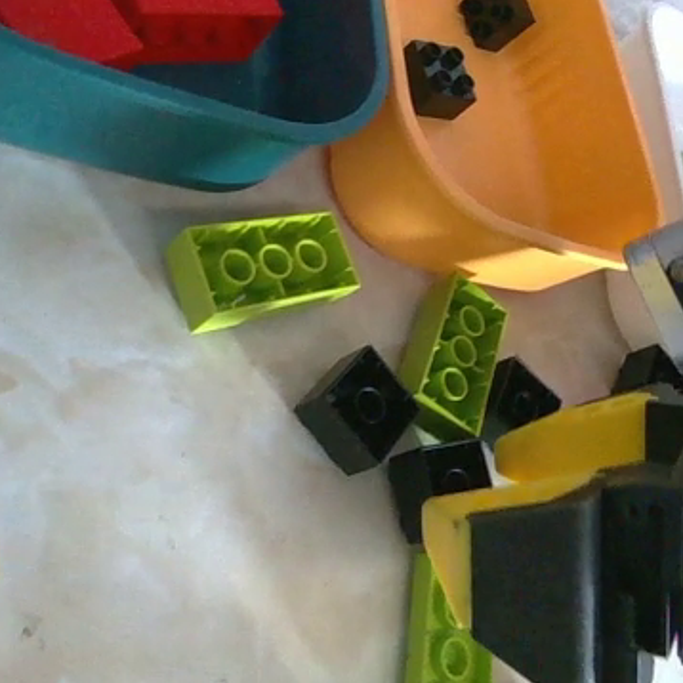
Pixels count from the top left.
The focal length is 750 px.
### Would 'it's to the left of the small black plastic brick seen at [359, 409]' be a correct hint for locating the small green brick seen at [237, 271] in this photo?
yes

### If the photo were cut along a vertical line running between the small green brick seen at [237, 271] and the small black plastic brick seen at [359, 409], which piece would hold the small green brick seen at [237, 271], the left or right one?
left

